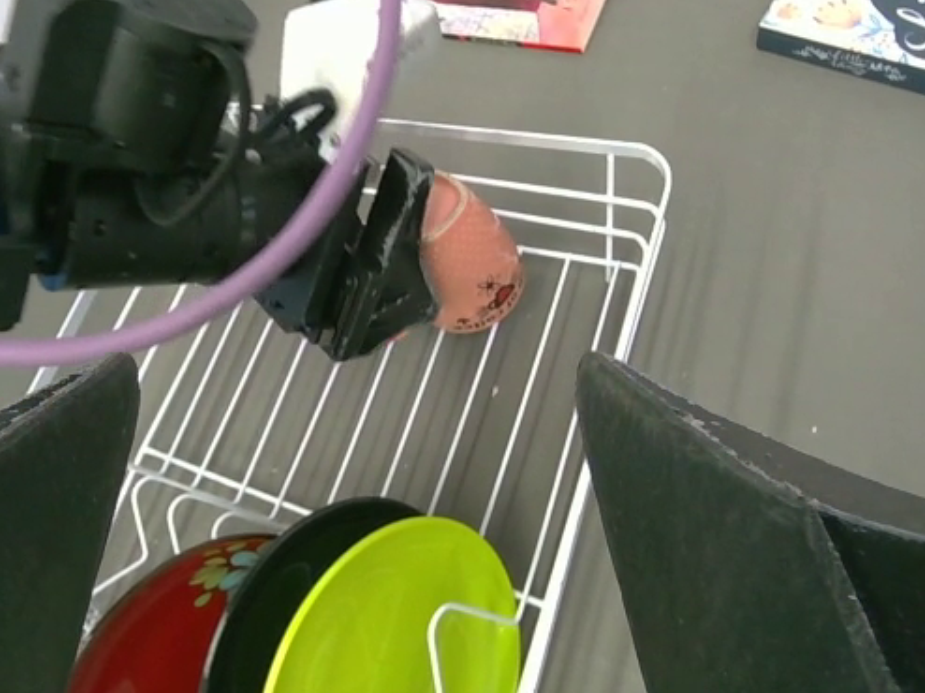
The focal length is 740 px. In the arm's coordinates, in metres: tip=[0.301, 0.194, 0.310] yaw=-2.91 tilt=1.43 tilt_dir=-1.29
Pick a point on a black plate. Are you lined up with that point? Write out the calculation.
Black plate: pixel (259, 613)
Spot straight below the gripper: (546, 579)
Offset right in the picture ≈ -0.103 m
Offset up in the picture ≈ -0.025 m
Picture right, in the arm's axes = (cos(yaw), sin(yaw)) = (cos(-2.91), sin(-2.91)) = (-0.973, -0.230)
Picture up, in the arm's axes = (-sin(yaw), cos(yaw)) = (0.230, -0.973)
Move = offset right * picture right + offset up * picture up = -0.103 * (-0.973, -0.230) + (-0.025) * (0.230, -0.973) = (0.094, 0.048) m
New position = tip + move = (0.301, 0.194) + (0.094, 0.048) = (0.395, 0.242) m
Length of the move = sqrt(0.094^2 + 0.048^2) = 0.106 m
Lined up (within 0.02 m)? 0.106 >= 0.02, so no
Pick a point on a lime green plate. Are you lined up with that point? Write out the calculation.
Lime green plate: pixel (351, 654)
Spot straight below the gripper: (546, 579)
Offset right in the picture ≈ -0.071 m
Offset up in the picture ≈ -0.040 m
Picture right, in the arm's axes = (cos(yaw), sin(yaw)) = (cos(-2.91), sin(-2.91)) = (-0.973, -0.230)
Picture up, in the arm's axes = (-sin(yaw), cos(yaw)) = (0.230, -0.973)
Move = offset right * picture right + offset up * picture up = -0.071 * (-0.973, -0.230) + (-0.040) * (0.230, -0.973) = (0.060, 0.055) m
New position = tip + move = (0.301, 0.194) + (0.060, 0.055) = (0.361, 0.249) m
Length of the move = sqrt(0.060^2 + 0.055^2) = 0.081 m
Lined up (within 0.02 m)? 0.081 >= 0.02, so no
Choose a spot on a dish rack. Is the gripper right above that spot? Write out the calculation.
Dish rack: pixel (455, 426)
Spot straight below the gripper: (546, 579)
Offset right in the picture ≈ -0.043 m
Offset up in the picture ≈ 0.088 m
Picture right, in the arm's axes = (cos(yaw), sin(yaw)) = (cos(-2.91), sin(-2.91)) = (-0.973, -0.230)
Picture up, in the arm's axes = (-sin(yaw), cos(yaw)) = (0.230, -0.973)
Move = offset right * picture right + offset up * picture up = -0.043 * (-0.973, -0.230) + 0.088 * (0.230, -0.973) = (0.062, -0.076) m
New position = tip + move = (0.301, 0.194) + (0.062, -0.076) = (0.363, 0.118) m
Length of the move = sqrt(0.062^2 + (-0.076)^2) = 0.098 m
Lined up (within 0.02 m)? 0.098 >= 0.02, so no
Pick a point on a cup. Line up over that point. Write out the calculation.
Cup: pixel (469, 248)
Spot straight below the gripper: (546, 579)
Offset right in the picture ≈ -0.010 m
Offset up in the picture ≈ 0.150 m
Picture right, in the arm's axes = (cos(yaw), sin(yaw)) = (cos(-2.91), sin(-2.91)) = (-0.973, -0.230)
Picture up, in the arm's axes = (-sin(yaw), cos(yaw)) = (0.230, -0.973)
Move = offset right * picture right + offset up * picture up = -0.010 * (-0.973, -0.230) + 0.150 * (0.230, -0.973) = (0.044, -0.144) m
New position = tip + move = (0.301, 0.194) + (0.044, -0.144) = (0.345, 0.050) m
Length of the move = sqrt(0.044^2 + (-0.144)^2) = 0.151 m
Lined up before the move (within 0.02 m)? 0.151 >= 0.02, so no
